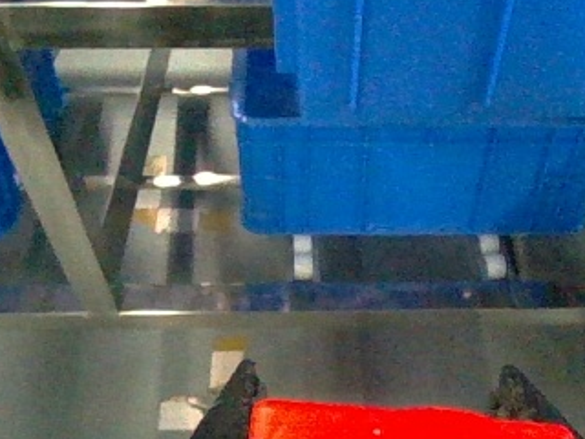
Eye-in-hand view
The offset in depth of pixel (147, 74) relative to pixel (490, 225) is 9.5 inches.
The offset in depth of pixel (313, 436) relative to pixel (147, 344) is -40.4 inches.
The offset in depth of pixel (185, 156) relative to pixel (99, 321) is 17.9 inches.
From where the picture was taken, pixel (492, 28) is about 12.9 inches away.
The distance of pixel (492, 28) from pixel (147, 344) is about 34.3 inches.
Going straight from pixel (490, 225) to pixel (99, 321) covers 18.6 inches.
